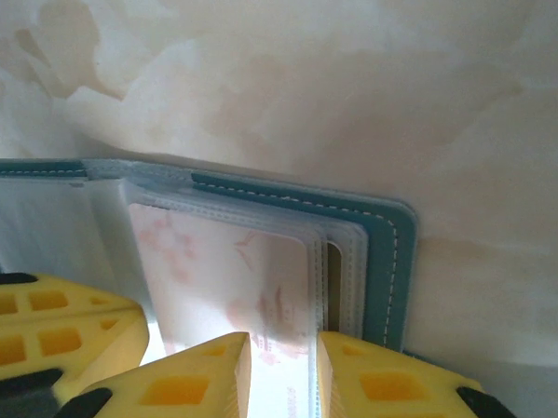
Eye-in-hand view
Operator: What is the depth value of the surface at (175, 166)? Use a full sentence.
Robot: The image puts the surface at (175, 166) at a depth of 4.1 inches.
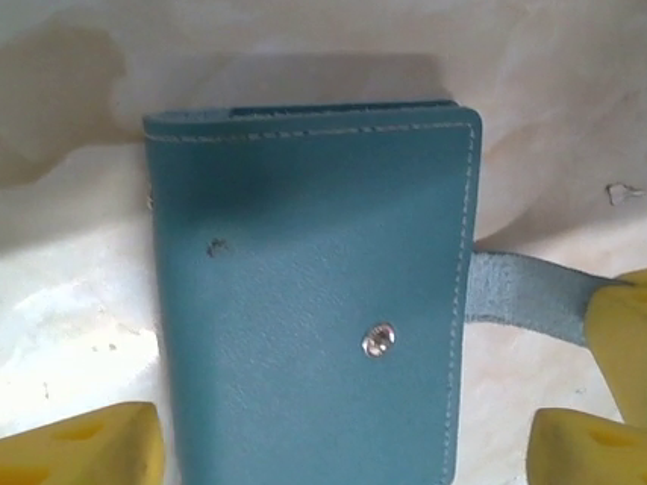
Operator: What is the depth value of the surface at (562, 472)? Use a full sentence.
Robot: The image puts the surface at (562, 472) at a depth of 3.2 inches.
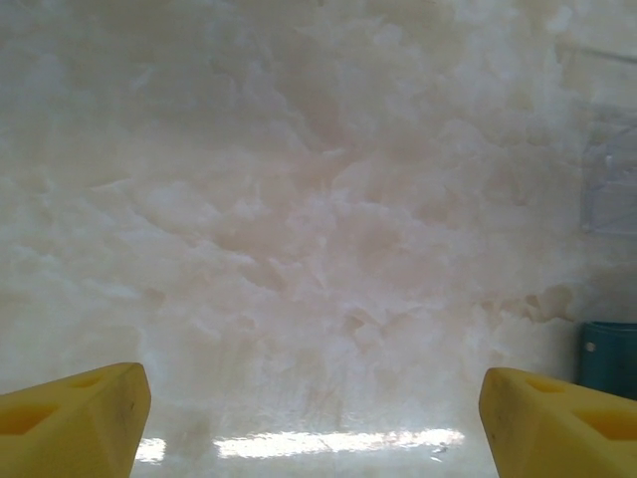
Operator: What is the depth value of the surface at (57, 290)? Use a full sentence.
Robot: The image puts the surface at (57, 290) at a depth of 8.3 inches.
